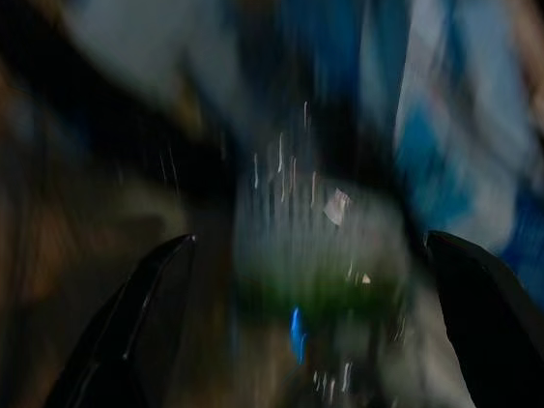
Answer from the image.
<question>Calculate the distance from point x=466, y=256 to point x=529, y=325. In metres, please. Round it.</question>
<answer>The distance separating point x=466, y=256 and point x=529, y=325 is roughly 0.02 metres.</answer>
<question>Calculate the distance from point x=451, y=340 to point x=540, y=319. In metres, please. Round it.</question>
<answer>The distance separating point x=451, y=340 and point x=540, y=319 is roughly 0.03 metres.</answer>
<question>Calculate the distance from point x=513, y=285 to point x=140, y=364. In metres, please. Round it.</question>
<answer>The distance separating point x=513, y=285 and point x=140, y=364 is roughly 0.07 metres.</answer>
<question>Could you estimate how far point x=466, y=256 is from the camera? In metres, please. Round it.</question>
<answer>Measured from the camera, point x=466, y=256 is 0.09 metres away.</answer>
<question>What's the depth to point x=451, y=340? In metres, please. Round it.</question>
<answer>Looking through the camera, point x=451, y=340 is about 0.10 metres away.</answer>
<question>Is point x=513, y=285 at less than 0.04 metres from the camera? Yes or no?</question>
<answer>no</answer>
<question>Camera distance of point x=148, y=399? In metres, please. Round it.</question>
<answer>Point x=148, y=399 lies at roughly 0.07 metres from the camera.</answer>
